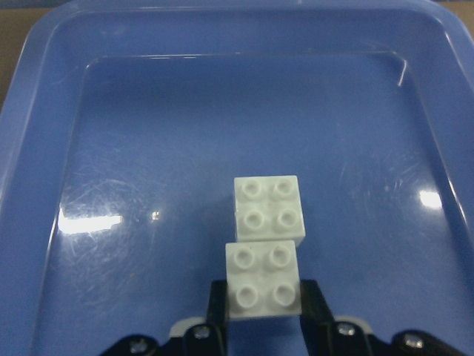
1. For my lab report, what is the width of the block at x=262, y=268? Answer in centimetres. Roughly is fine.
I'd estimate 3 cm.
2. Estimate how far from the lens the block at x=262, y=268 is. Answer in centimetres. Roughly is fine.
The block at x=262, y=268 sits about 15 cm away.
